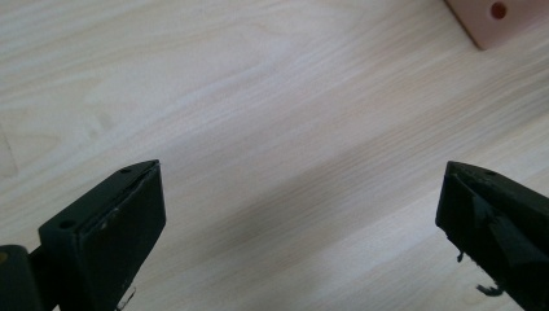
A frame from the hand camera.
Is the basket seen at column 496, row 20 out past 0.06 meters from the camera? Yes
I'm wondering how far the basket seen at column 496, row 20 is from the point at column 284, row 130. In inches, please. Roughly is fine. Close to 5 inches.
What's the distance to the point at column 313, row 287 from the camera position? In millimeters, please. About 138 millimeters from the camera.
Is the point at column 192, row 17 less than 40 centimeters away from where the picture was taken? Yes
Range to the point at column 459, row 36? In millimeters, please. Looks like 167 millimeters.
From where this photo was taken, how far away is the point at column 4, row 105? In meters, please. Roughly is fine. About 0.15 meters from the camera.
